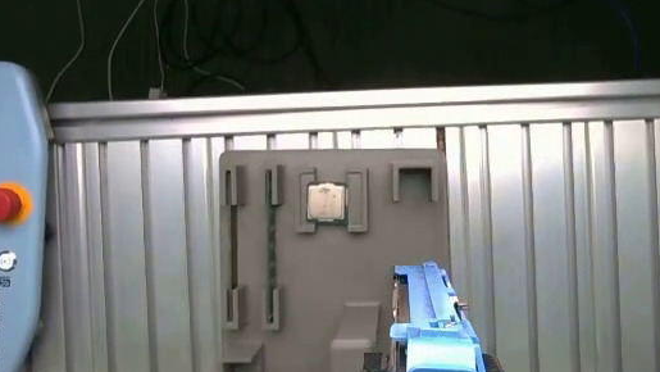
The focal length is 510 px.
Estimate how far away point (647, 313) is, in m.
0.481
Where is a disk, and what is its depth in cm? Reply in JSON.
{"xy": [435, 314], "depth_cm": 15.5}
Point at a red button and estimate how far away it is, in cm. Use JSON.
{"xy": [4, 202], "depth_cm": 42.1}
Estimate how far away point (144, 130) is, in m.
0.475
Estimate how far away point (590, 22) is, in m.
1.337
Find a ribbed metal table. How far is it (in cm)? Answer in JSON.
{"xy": [635, 252], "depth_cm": 48.1}
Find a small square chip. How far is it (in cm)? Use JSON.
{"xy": [328, 202], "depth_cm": 45.6}
